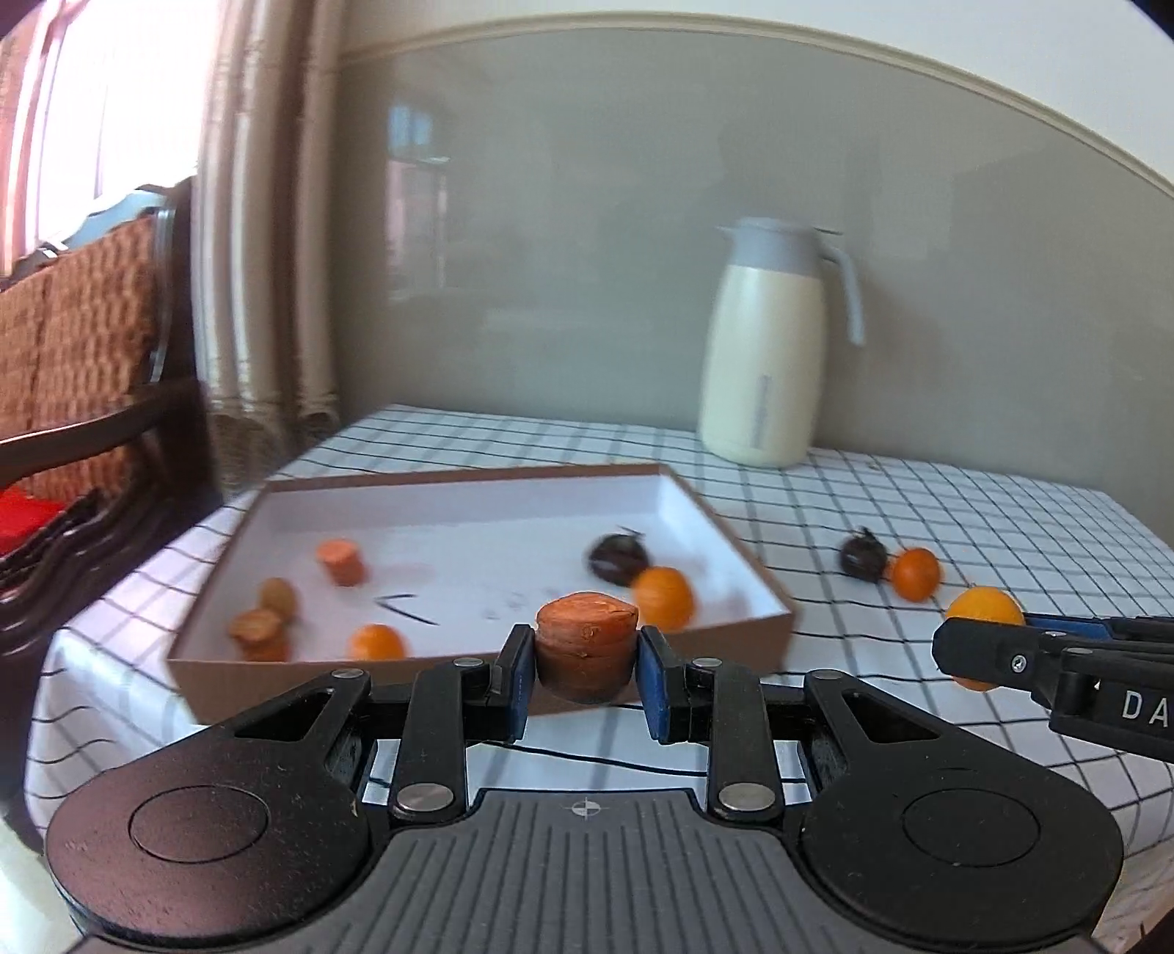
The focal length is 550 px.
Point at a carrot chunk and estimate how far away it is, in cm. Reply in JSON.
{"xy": [585, 646], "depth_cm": 13.2}
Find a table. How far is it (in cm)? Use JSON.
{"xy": [917, 514], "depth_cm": 49.7}
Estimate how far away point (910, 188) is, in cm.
52.2
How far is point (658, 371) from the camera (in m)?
0.681
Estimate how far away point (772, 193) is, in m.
0.565
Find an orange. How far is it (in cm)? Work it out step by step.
Pixel: (662, 596)
Endpoints: (633, 599), (693, 599)
Apparent size = 693 - 633 = 60 px
Real size ≈ 3.4 cm
Distance = focal length · real size / apparent size = 550 · 3.4 / 60 = 31.2 cm
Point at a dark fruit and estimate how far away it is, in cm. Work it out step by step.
Pixel: (615, 560)
Endpoints: (600, 579), (640, 535)
Apparent size = √((640 - 600)² + (579 - 535)²) = 59 px
Real size ≈ 3.9 cm
Distance = focal length · real size / apparent size = 550 · 3.9 / 59 = 36.4 cm
